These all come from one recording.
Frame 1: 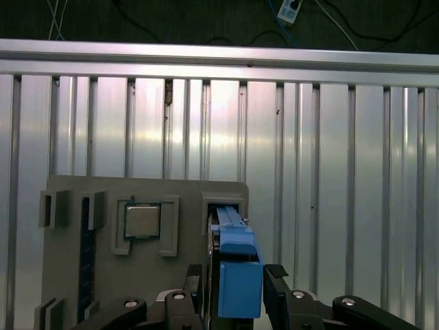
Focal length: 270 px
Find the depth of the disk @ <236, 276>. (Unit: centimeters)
12.8

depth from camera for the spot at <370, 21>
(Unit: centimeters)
118.0

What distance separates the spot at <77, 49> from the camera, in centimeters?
28.7

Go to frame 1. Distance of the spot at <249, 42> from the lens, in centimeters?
115.0

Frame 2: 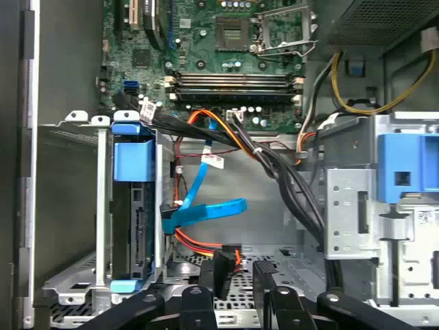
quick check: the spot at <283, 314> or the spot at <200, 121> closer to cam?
spot at <283, 314>

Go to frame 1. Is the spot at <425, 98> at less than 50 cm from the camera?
yes

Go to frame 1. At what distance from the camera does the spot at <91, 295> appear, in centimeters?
27.5

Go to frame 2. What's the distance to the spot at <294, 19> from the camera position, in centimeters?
35.6

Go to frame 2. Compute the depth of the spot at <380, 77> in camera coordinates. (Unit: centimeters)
36.5

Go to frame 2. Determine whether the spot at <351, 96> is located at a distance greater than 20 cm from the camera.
yes

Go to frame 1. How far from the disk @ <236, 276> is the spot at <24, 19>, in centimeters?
145.2

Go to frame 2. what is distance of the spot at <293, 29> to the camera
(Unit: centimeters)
35.7

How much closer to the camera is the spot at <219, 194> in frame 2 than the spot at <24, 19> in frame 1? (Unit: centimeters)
76.3

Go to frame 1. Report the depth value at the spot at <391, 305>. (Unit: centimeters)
29.4

